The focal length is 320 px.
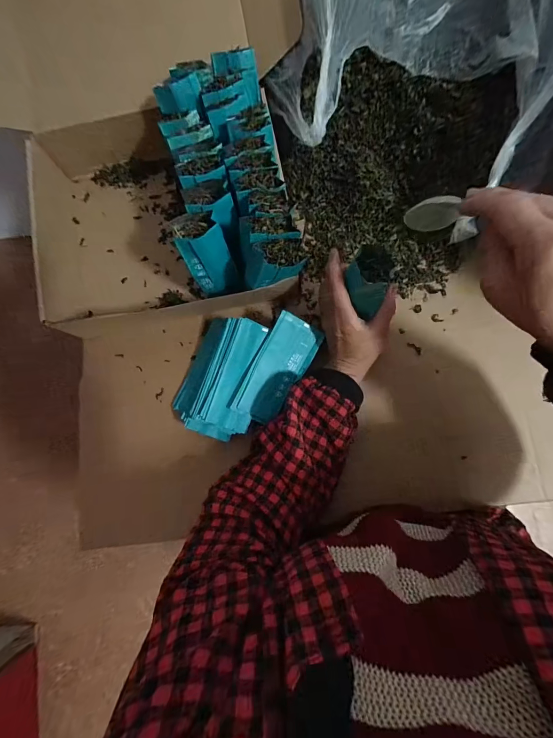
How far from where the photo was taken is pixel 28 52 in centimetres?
43.6

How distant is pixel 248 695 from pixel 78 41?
2.584 feet

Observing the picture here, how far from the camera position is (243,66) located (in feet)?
1.22

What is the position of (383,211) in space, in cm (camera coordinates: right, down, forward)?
(15.1, -22.4, 44.9)

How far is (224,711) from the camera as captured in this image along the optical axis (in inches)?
6.93

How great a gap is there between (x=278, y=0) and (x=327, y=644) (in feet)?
2.16

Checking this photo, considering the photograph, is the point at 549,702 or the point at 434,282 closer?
the point at 549,702

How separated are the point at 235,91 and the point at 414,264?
1.015 ft

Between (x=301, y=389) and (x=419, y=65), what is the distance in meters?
0.42

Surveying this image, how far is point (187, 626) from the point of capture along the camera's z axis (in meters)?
0.23

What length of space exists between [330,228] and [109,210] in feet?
1.11

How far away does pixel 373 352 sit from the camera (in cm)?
38.2

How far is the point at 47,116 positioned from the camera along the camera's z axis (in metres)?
0.43

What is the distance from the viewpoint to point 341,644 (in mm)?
201

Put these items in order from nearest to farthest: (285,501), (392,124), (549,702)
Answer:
(549,702), (285,501), (392,124)

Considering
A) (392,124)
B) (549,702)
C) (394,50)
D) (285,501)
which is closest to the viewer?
(549,702)

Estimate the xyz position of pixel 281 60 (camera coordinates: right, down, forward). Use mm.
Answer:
(6, -391, 402)

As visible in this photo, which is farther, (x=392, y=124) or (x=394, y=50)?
(x=392, y=124)

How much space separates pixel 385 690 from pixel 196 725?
4.57 inches

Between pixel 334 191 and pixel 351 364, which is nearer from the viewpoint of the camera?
pixel 351 364

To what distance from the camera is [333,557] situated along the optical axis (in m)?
0.26

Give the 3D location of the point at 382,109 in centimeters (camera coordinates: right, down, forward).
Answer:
(14.3, -35.2, 42.9)

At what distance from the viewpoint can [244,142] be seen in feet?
1.16
